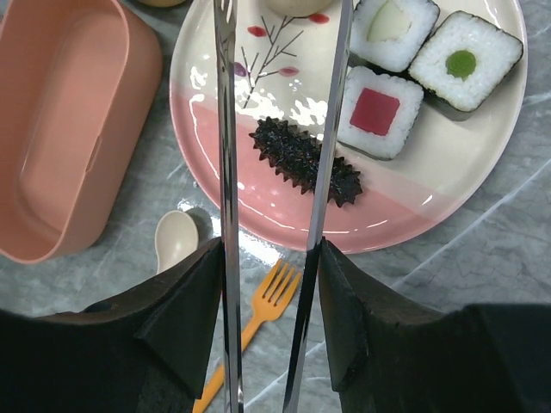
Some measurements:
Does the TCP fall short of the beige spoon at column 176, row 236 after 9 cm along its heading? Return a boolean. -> false
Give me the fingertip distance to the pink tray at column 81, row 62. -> 22.2 cm
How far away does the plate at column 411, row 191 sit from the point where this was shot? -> 19.8 cm
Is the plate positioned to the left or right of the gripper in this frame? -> right
